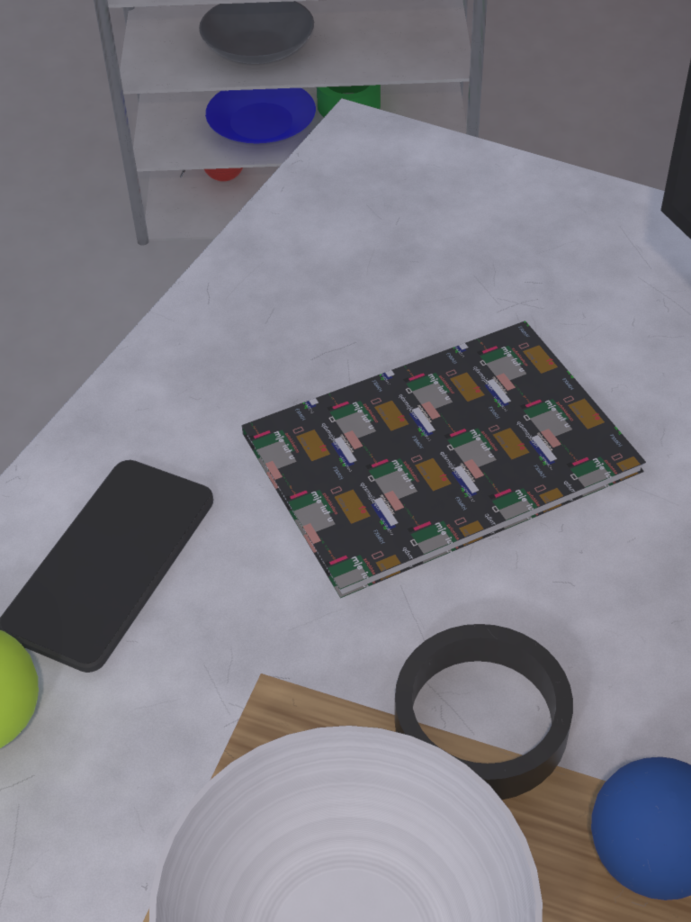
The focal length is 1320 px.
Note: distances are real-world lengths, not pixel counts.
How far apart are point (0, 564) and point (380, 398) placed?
0.858 ft

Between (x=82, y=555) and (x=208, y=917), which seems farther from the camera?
(x=82, y=555)

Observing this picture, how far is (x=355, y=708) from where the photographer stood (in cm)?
72.4

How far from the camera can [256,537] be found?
80.3 centimetres

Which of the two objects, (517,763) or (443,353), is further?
(443,353)

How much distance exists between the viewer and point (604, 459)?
2.704 feet

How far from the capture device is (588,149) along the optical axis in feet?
7.77

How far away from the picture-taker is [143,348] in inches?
35.93

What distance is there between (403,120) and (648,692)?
1.814 ft

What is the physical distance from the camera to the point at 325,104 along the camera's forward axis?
2173 mm

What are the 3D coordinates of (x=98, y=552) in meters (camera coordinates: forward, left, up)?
(0.788, 0.147, -0.054)

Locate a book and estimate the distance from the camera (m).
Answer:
(437, 456), 0.829 m

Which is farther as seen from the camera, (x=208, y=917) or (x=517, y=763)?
(x=517, y=763)

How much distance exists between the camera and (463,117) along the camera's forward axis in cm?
218.7

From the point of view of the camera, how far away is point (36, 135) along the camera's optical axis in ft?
7.98

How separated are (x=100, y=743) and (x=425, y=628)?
0.19 metres

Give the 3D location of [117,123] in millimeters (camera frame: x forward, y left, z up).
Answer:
(2041, 353, 521)
